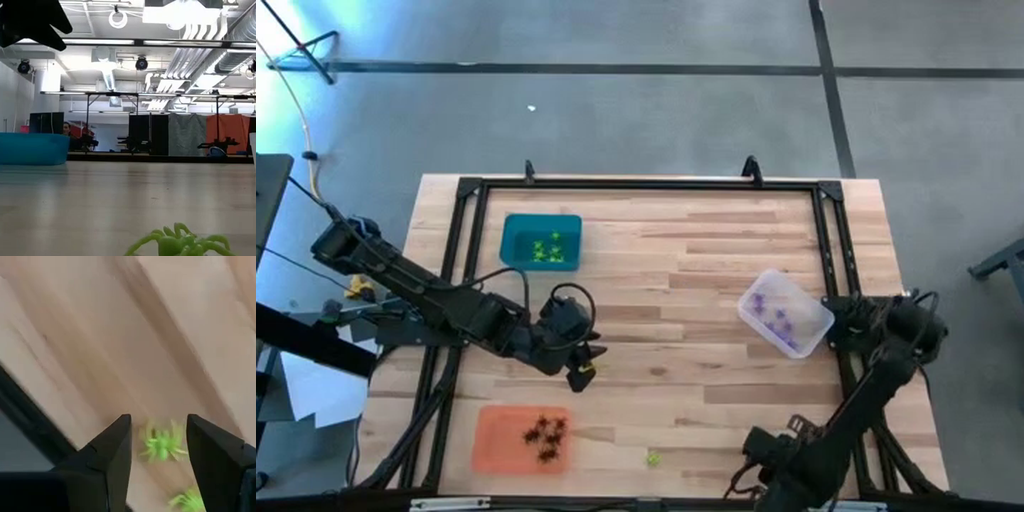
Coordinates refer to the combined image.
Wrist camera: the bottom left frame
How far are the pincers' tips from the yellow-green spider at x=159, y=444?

Distance is 4.7 cm.

